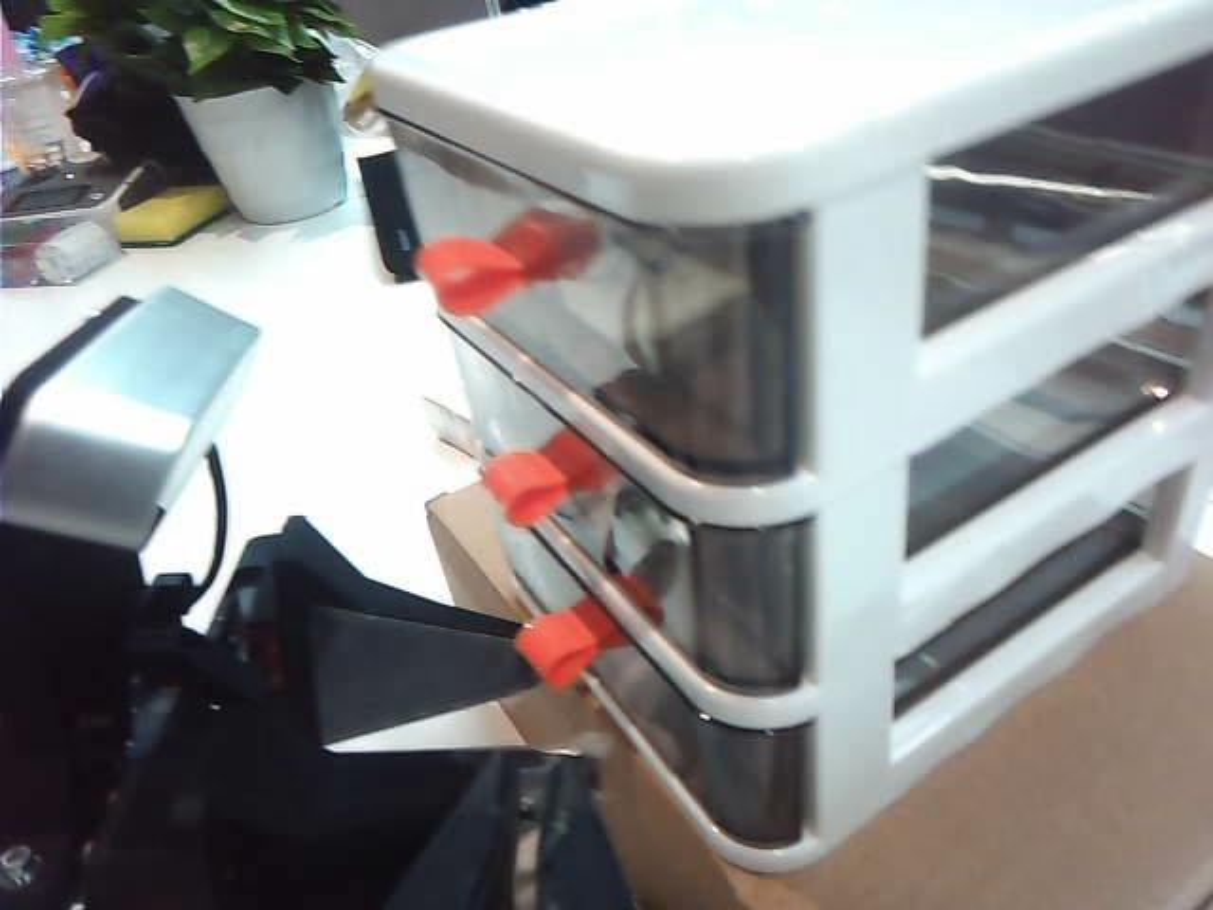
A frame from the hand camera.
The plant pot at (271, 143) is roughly 13.2 centimeters across.
